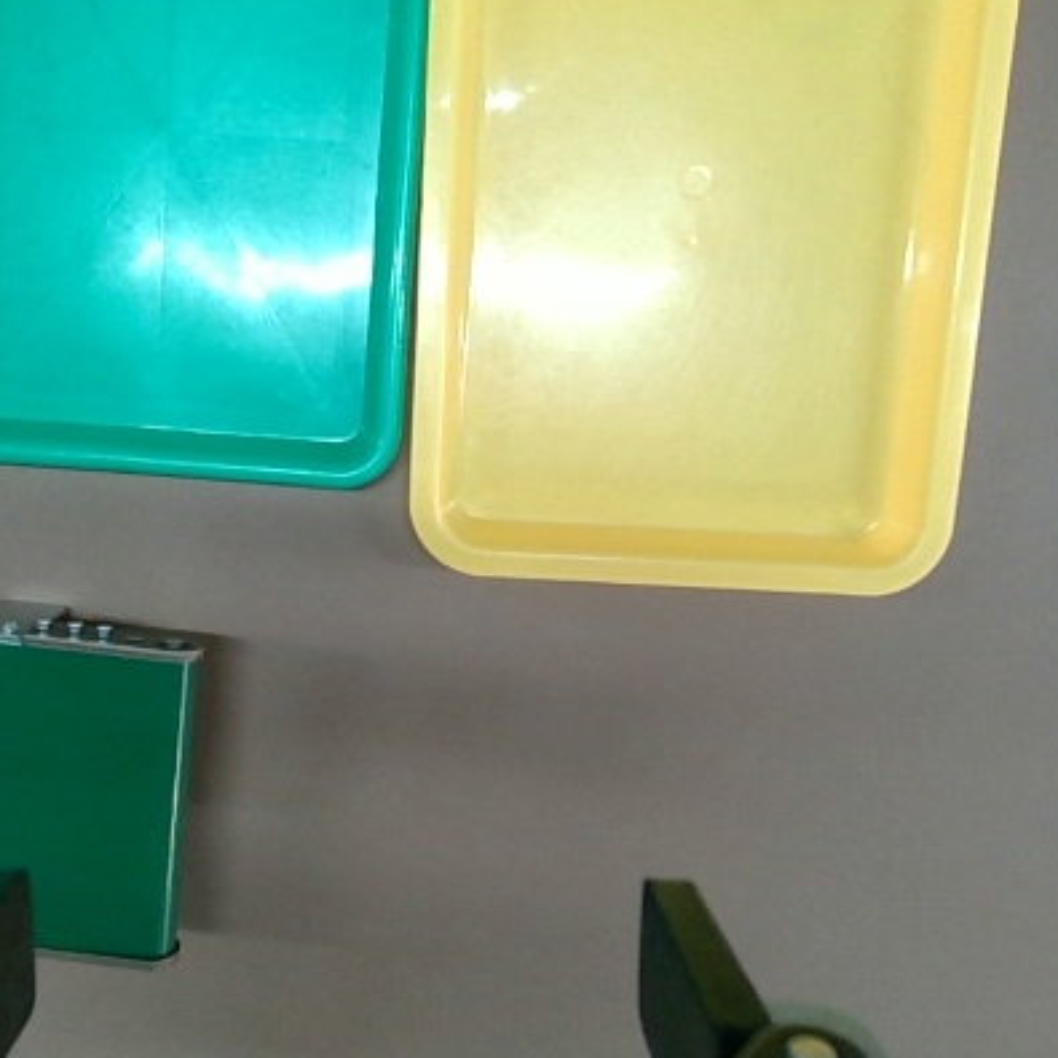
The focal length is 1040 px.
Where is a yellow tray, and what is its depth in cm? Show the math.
Position in the image: (713, 135)
Opposite edges: (424, 212), (986, 240)
Size in the image = sqrt((986 - 424)^2 + (240 - 212)^2) = 563 px
Physical size ≈ 26.4 cm
Distance from the camera = focal length * physical size / size in the image = 1040 * 26.4 / 563 = 48.8 cm
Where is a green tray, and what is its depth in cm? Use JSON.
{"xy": [159, 100], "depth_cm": 51.0}
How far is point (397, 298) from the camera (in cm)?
50.0
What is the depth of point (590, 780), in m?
0.55
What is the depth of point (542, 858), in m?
0.56
